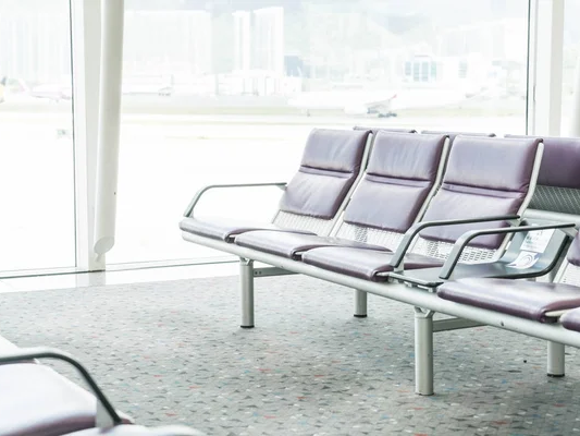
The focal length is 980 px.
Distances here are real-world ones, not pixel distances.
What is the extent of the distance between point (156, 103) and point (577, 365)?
12.9 feet

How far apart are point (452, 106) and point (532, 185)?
4.01m

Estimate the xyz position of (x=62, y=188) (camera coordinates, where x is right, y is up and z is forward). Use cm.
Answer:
(-158, 21, 681)

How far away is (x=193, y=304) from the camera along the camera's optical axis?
556 centimetres

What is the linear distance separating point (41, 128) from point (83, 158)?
1.51ft

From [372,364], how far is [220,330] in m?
0.98

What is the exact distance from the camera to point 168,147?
7.33 meters

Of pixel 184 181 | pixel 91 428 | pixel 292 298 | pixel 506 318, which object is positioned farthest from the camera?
pixel 184 181

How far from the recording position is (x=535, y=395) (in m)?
3.77

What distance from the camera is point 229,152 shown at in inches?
296

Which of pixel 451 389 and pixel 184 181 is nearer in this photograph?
pixel 451 389

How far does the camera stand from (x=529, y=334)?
10.2 ft

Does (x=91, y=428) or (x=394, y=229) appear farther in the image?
(x=394, y=229)

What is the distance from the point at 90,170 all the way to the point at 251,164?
1.55m

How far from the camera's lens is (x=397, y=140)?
4902mm

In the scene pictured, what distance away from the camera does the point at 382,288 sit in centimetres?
381

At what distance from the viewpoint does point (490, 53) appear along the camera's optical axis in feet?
26.6

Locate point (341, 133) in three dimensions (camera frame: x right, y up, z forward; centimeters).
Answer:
(28, 46, 538)

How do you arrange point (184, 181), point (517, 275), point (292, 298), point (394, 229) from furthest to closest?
point (184, 181)
point (292, 298)
point (394, 229)
point (517, 275)

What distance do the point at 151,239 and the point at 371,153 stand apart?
265cm

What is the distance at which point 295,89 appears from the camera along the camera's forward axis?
24.7ft

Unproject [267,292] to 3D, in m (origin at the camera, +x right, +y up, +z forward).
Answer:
(-0.14, -0.45, 5.93)
